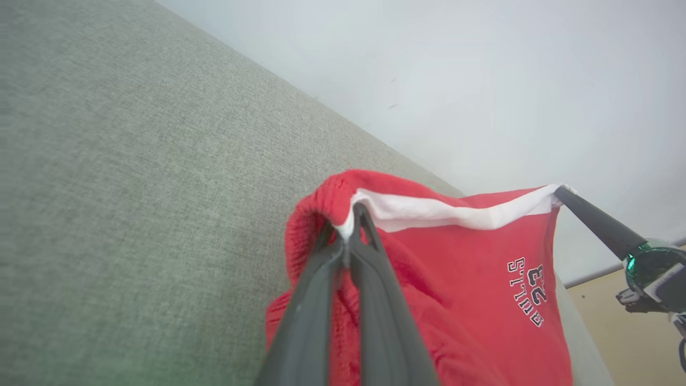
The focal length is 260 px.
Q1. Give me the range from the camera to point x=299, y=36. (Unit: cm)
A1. 37.8

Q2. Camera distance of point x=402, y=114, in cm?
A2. 48.3

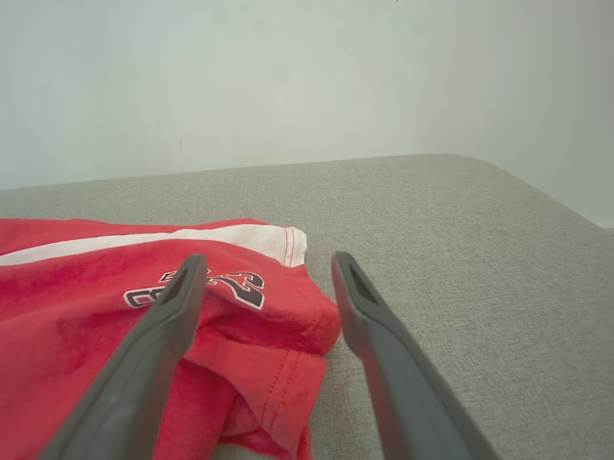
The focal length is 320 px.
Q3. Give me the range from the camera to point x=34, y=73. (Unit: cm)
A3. 49.8

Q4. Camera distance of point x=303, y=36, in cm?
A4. 53.6

